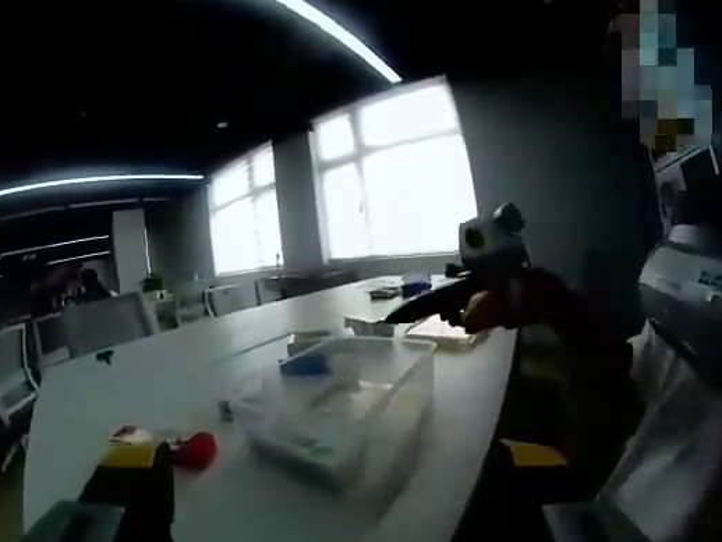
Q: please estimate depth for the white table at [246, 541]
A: Close to 0.138 metres.
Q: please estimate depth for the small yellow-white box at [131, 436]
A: Close to 0.231 metres.
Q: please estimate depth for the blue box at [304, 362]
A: Close to 0.410 metres.
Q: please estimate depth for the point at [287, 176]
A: Close to 3.605 metres.
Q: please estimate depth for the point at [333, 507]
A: Close to 0.183 metres.
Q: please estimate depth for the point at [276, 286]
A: Close to 3.497 metres.
